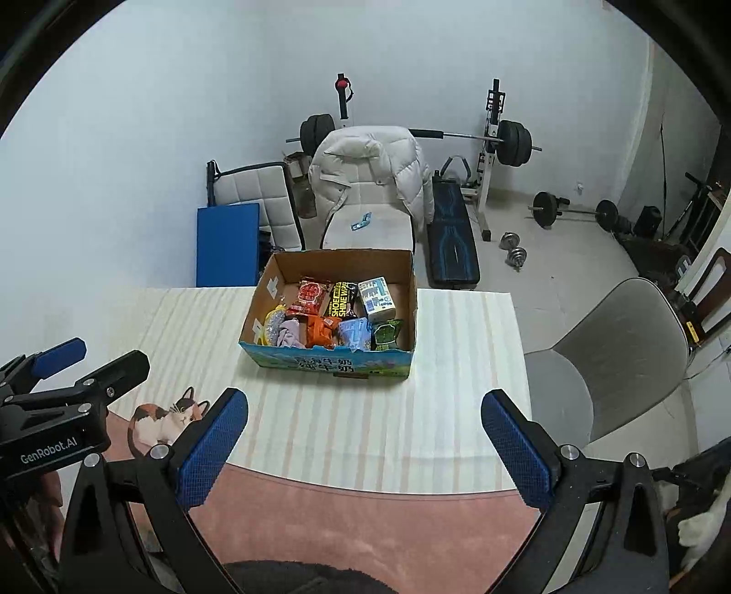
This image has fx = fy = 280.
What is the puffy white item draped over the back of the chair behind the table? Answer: A padded winter jacket
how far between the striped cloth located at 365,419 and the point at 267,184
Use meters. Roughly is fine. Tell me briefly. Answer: My estimate is 1.1 m.
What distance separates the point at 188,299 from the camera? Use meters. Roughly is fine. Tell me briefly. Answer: 0.8 m, roughly.
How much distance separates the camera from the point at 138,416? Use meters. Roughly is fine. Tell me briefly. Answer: I'd say 0.5 m.
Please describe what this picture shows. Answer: A wide-angle view shows black grippers with blue pads in front of a cloth-covered table holding an open cardboard box of assorted items, with chairs and weightlifting equipment in the room behind it.
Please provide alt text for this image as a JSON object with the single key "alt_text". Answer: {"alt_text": "Black grippers with blue pads facing an open box of packaged goods on a striped tablecloth, with barbells and a weight bench in the background."}
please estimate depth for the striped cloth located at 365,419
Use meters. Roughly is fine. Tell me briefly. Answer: Somewhere near 0.5 m.
